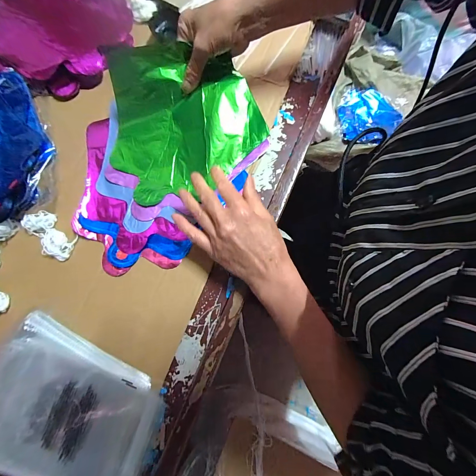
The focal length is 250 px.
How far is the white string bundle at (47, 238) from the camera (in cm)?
35.4
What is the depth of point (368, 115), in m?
0.915
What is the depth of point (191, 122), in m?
0.354
